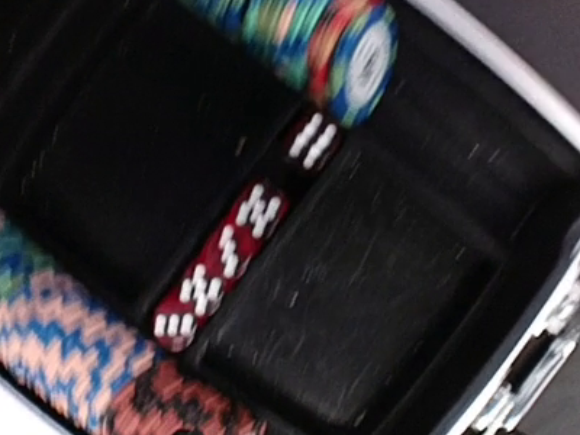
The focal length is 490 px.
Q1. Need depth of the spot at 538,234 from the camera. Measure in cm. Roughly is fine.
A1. 16 centimeters

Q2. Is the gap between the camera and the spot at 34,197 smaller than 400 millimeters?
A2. yes

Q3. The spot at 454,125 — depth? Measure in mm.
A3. 174 millimeters

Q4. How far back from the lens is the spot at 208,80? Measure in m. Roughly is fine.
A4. 0.18 meters

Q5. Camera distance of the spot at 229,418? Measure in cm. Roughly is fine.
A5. 16 centimeters

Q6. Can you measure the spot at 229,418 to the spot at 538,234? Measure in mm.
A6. 128 millimeters

